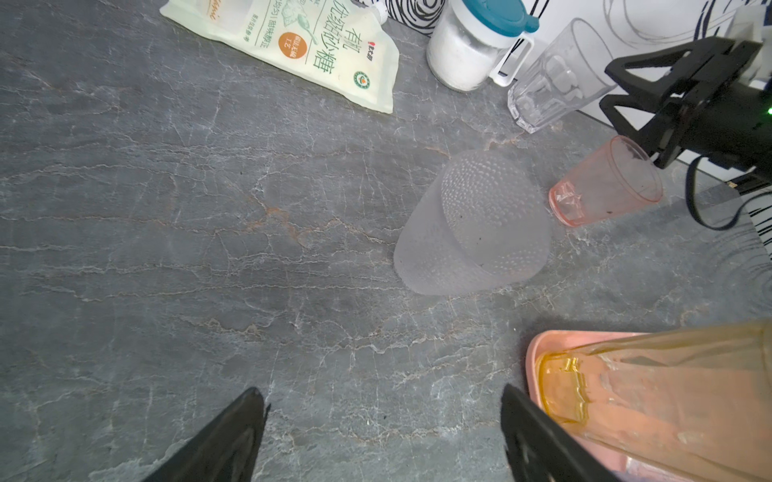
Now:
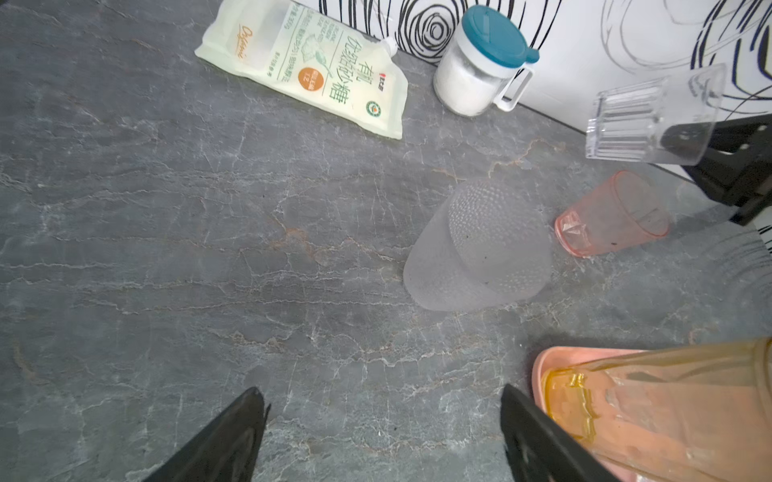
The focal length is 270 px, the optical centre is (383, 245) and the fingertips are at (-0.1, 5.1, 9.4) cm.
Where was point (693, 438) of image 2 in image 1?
[687, 422]
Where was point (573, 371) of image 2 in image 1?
[568, 355]
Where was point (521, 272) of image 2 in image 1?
[518, 253]
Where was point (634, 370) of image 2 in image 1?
[631, 354]
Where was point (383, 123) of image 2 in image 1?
[372, 96]
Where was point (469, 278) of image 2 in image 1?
[462, 259]
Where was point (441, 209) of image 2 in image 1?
[434, 185]
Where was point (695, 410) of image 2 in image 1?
[690, 394]
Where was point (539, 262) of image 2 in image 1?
[537, 242]
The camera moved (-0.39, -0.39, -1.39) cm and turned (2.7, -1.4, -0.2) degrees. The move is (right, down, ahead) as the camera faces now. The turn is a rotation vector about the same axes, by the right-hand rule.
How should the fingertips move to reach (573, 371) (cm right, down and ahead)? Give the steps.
In image 1: (568, 355)
Lens distortion: small
Without the rotation = (568, 355) rotated by (-2.7, 1.4, 0.2) degrees = (581, 373)
Shift in x = 581 - 573 = 8 px, too small to triangulate
Depth ≈ 22.6 cm
Right of the camera ≈ 16.0 cm
Down from the camera ≈ 9.9 cm
From the fingertips = (right, down, depth) - fingertips = (16.0, 9.9, 22.6) - (-0.1, 5.1, 9.4) = (16.1, 4.8, 13.2) cm
Would the fingertips close on that exact spot? no
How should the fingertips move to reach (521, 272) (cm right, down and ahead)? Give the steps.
In image 1: (518, 253)
Lens distortion: small
Without the rotation = (518, 253) rotated by (-2.7, 1.4, 0.2) degrees = (527, 266)
Shift in x = 527 - 521 = 6 px, too small to triangulate
Depth ≈ 16.3 cm
Right of the camera = (x - centre x) · depth / focal length = (521 - 383) · 16.3 / 270 = 8.3 cm
Down from the camera = (y - centre y) · depth / focal length = (272 - 245) · 16.3 / 270 = 1.6 cm
From the fingertips = (right, down, depth) - fingertips = (8.3, 1.6, 16.3) - (-0.1, 5.1, 9.4) = (8.4, -3.5, 6.9) cm
Would the fingertips close on that exact spot? no
